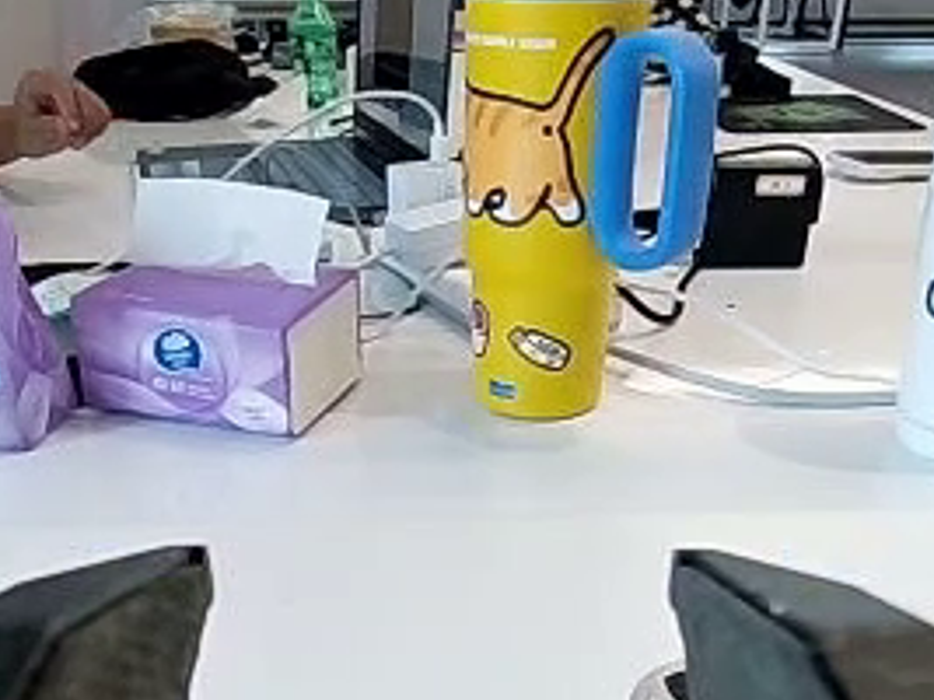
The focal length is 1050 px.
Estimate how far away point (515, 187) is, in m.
0.432
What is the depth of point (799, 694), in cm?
7.0
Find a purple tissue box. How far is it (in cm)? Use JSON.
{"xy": [246, 351], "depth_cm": 45.3}
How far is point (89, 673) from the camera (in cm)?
7.3
